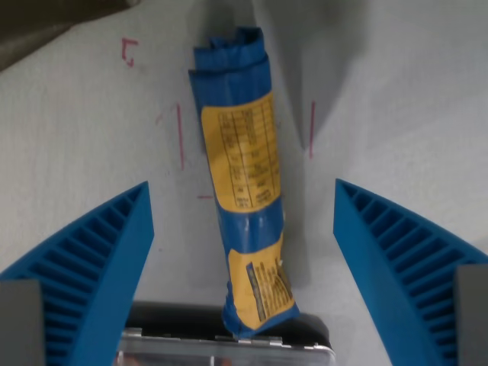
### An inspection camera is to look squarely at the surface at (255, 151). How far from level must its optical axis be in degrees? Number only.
71

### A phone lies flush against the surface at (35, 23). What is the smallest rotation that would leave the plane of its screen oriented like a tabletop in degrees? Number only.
17

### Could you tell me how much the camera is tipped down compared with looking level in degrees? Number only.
66

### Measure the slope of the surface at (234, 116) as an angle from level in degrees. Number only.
14

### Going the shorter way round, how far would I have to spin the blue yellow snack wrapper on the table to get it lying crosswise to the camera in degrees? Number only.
82

